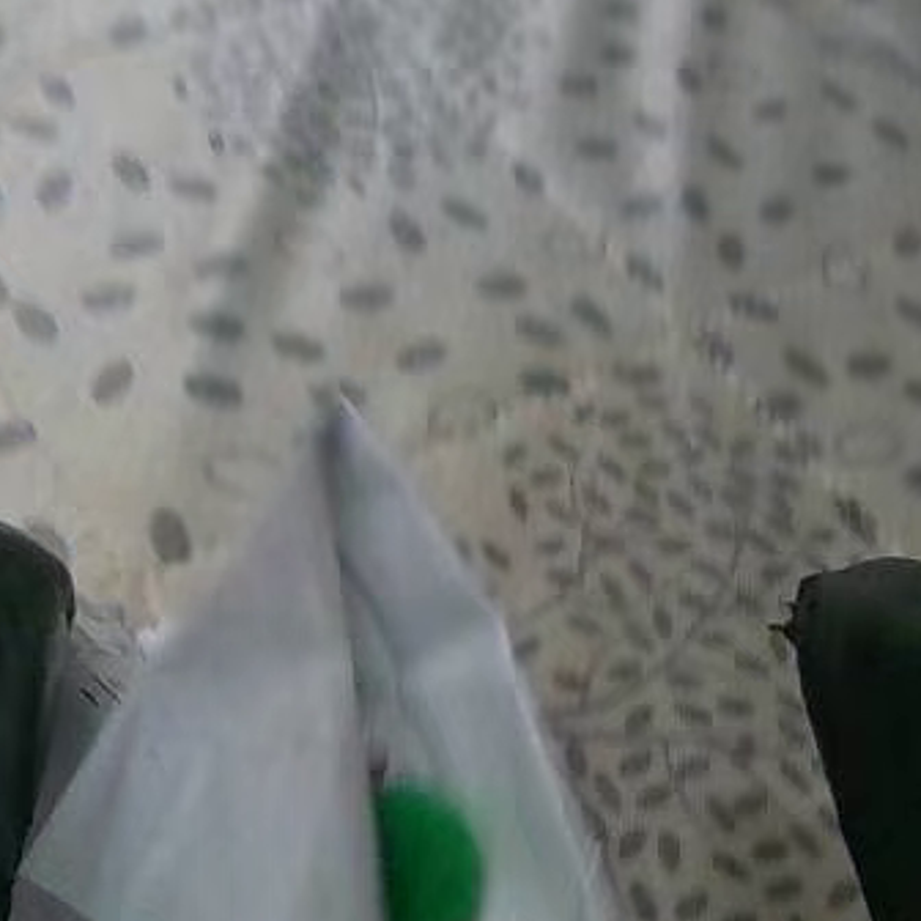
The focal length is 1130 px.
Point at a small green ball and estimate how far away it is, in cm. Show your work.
Location: (428, 851)
Endpoints: (383, 875), (484, 864)
Size in pixels = sqrt((484 - 383)**2 + (875 - 864)**2) = 102 px
Physical size ~ 1.3 cm
Distance = focal length * physical size / size in pixels = 1130 * 1.3 / 102 = 14.4 cm
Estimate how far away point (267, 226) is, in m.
0.18
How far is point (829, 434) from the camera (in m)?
0.18
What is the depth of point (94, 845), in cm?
11.7
